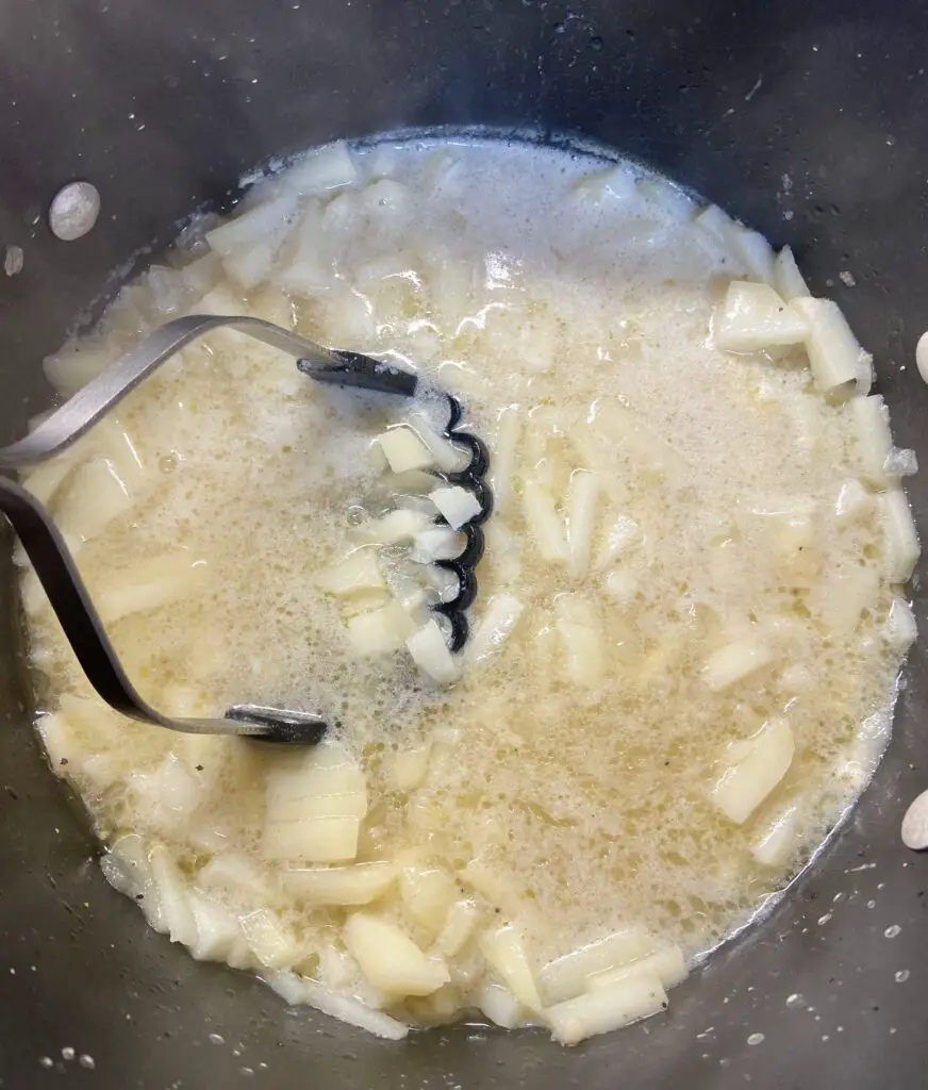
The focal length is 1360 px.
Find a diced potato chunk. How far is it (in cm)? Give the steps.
Position in the image: (607, 1008)
Opposite edges: (551, 1028), (662, 989)
Apparent size = sqrt((662 - 551)^2 + (1028 - 989)^2) = 118 px
Real size ≈ 2.9 cm
Distance = focal length * real size / apparent size = 1360 * 2.9 / 118 = 33.4 cm
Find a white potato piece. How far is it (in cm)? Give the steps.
Position in the image: (336, 1006)
Opposite edges: (268, 977), (407, 1036)
Apparent size = sqrt((407 - 268)^2 + (1036 - 977)^2) = 151 px
Real size ≈ 3.7 cm
Distance = focal length * real size / apparent size = 1360 * 3.7 / 151 = 33.3 cm
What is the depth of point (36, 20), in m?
0.330
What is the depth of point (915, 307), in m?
0.358
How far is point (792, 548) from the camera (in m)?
0.361
